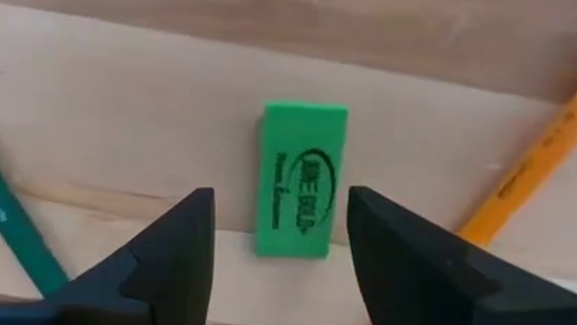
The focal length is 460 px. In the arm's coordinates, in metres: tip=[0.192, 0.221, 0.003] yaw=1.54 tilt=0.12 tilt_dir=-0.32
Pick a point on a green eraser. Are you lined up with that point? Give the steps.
Green eraser: at (299, 179)
Where the gripper would land: (286, 186)
Error right in the image ≈ 0.003 m
Error up in the image ≈ 0.002 m
Image right, in the arm's axes = (cos(yaw), sin(yaw)) = (cos(1.54), sin(1.54)) = (0.031, 1.000)
Image up, in the arm's axes = (-sin(yaw), cos(yaw)) = (-1.000, 0.031)
Move = error right × image right + error up × image up = 0.003 × (0.031, 1.000) + 0.002 × (-1.000, 0.031) = (-0.002, 0.003) m
New position = tip + move = (0.192, 0.221) + (-0.002, 0.003) = (0.190, 0.224) m
Length of the move = √((-0.002)² + 0.003²) = 0.004 m
Lined up (within 0.02 m)? 0.004 < 0.02, so yes
